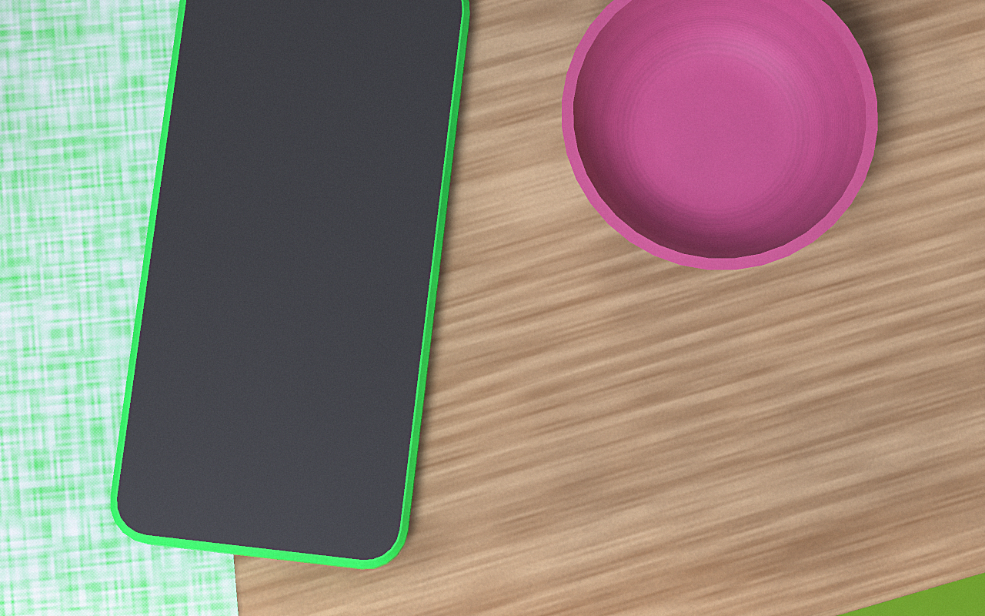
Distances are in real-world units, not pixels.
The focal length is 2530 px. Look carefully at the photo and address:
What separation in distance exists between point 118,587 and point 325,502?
58 mm

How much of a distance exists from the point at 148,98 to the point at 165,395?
81 mm

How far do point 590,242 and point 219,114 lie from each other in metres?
0.10

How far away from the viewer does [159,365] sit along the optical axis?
25.58 inches

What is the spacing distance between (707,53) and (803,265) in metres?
0.06

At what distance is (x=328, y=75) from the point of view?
2.173ft

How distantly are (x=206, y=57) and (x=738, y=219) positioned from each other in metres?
0.14

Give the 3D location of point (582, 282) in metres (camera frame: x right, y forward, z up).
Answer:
(0.023, 0.663, 0.007)

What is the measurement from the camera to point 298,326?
2.137 feet

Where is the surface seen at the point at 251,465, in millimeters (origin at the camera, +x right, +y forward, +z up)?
(-61, 646, -40)

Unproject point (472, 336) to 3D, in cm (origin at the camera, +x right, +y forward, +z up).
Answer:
(-0.5, 66.0, -0.8)

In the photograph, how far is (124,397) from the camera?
2.132 ft

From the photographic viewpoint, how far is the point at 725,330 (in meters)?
0.66

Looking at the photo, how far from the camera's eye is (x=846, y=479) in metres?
0.65

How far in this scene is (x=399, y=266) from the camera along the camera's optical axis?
2.146ft

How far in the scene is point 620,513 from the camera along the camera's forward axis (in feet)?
2.14

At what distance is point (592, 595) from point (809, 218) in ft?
0.36

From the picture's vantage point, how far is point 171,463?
64.6 centimetres
